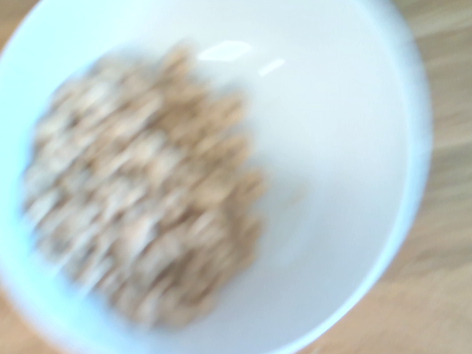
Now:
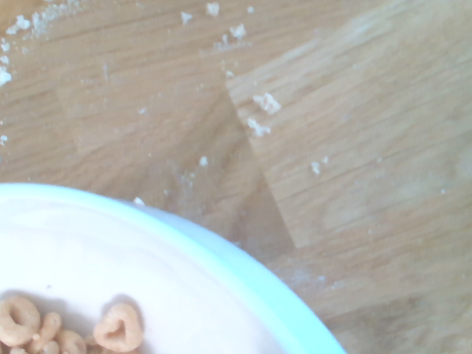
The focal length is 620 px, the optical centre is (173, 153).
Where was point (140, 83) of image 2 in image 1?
out of view
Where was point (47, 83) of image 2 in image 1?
out of view
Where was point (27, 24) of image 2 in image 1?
out of view
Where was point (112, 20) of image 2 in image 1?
out of view
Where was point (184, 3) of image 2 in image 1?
out of view
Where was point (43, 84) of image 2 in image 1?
out of view
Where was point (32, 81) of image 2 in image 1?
out of view
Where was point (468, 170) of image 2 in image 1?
out of view
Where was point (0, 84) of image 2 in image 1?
out of view
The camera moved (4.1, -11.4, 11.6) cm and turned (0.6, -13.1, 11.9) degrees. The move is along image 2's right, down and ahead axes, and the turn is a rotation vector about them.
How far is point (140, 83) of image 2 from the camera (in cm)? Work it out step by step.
Match in image 1: out of view, so can't triangulate
Estimated depth: about 18.6 cm
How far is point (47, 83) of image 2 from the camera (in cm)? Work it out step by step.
Match in image 1: out of view, so can't triangulate
Estimated depth: about 19.7 cm
